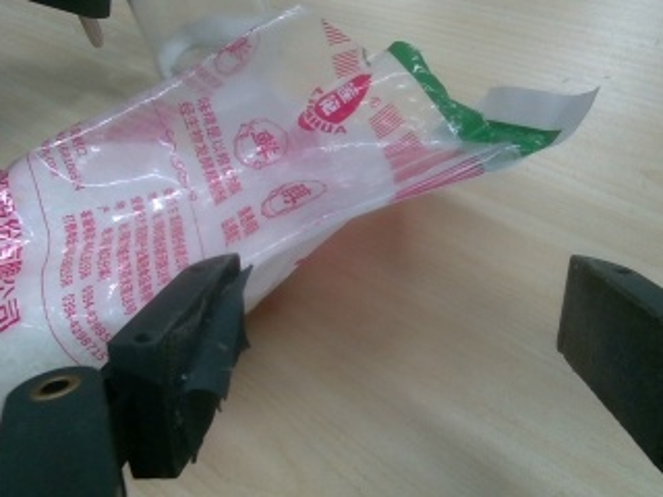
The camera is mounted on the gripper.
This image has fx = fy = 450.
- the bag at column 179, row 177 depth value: 15 cm
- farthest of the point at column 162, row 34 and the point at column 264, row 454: the point at column 162, row 34
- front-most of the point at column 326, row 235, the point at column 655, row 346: the point at column 655, row 346
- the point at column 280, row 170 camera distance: 14 cm
